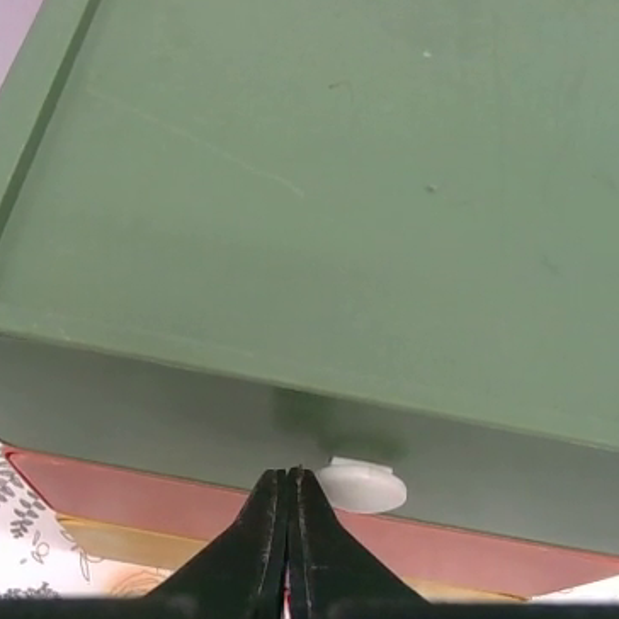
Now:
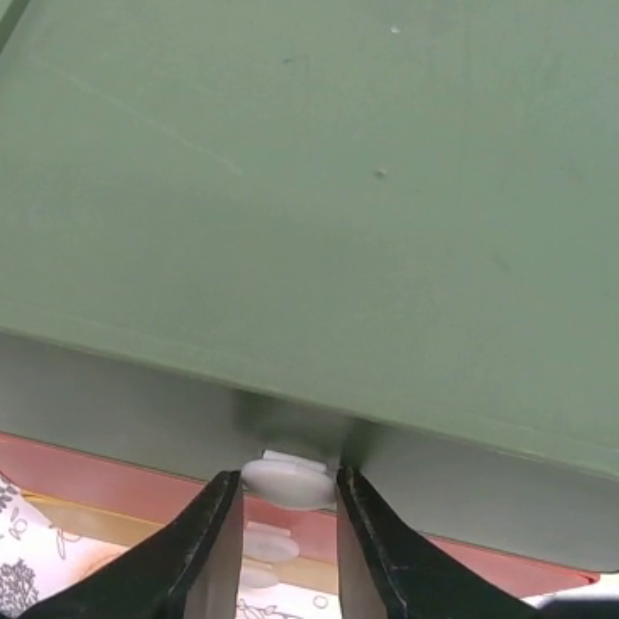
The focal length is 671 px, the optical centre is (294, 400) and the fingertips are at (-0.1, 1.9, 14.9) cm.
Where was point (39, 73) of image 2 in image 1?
[102, 106]
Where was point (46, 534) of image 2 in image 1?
[69, 557]
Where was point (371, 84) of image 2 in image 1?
[411, 104]
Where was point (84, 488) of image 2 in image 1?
[121, 507]
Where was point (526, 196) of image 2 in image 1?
[563, 203]
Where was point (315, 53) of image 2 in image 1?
[355, 76]
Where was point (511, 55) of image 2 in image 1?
[536, 74]
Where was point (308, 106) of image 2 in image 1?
[353, 124]
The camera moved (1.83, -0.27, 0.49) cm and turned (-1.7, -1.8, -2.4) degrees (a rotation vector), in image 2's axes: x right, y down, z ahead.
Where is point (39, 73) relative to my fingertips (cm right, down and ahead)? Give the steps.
In image 1: (102, 106)
Lens distortion: small
Corrected for the turn = (102, 106) rotated by (1.7, 1.8, 2.4) degrees = (135, 77)
Shift in x = 135 - 39 = 96 px
Pixels from centre = 135 - 294 = -159 px
Depth = (focal length × move right - pixels from centre × move ahead) / shift = (671 × 1.83 - (-159) × 0.49) / 96 = (1227.93 - (-77.91)) / 96 = 1305.84 / 96 = 13.6 cm
Right of the camera = (x - centre x) × depth / focal length = (39 - 294) × 13.6 / 671 = -5.2 cm
Down from the camera = (y - centre y) × depth / focal length = (73 - 400) × 13.6 / 671 = -6.6 cm
From the fingertips = (right, down, depth) - fingertips = (-5.2, -6.6, 13.6) - (-0.1, 1.9, 14.9) = (-5.1, -8.5, -1.3) cm
Is that point where the fingertips would close? no
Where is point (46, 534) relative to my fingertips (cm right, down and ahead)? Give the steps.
In image 1: (69, 557)
Lens distortion: small
Corrected for the turn = (69, 557) rotated by (1.7, 1.8, 2.4) degrees = (88, 526)
Shift in x = 88 - 46 = 42 px
Pixels from centre = 88 - 294 = -206 px
Depth = (focal length × move right - pixels from centre × move ahead) / shift = (671 × 1.83 - (-206) × 0.49) / 42 = (1227.93 - (-100.94)) / 42 = 1328.87 / 42 = 31.6 cm
Right of the camera = (x - centre x) × depth / focal length = (46 - 294) × 31.6 / 671 = -11.7 cm
Down from the camera = (y - centre y) × depth / focal length = (534 - 400) × 31.6 / 671 = 6.3 cm
From the fingertips = (right, down, depth) - fingertips = (-11.7, 6.3, 31.6) - (-0.1, 1.9, 14.9) = (-11.6, 4.4, 16.7) cm
Is that point where the fingertips would close? no
